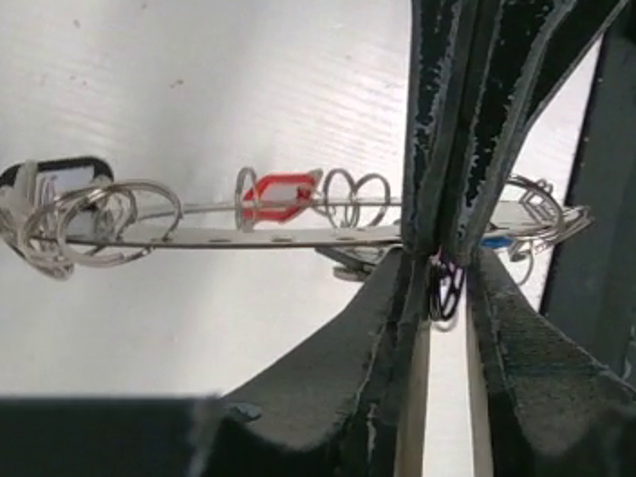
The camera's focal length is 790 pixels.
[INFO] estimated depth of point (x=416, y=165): 12 centimetres
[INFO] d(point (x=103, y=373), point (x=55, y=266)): 5 centimetres
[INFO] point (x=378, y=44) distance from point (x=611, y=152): 15 centimetres
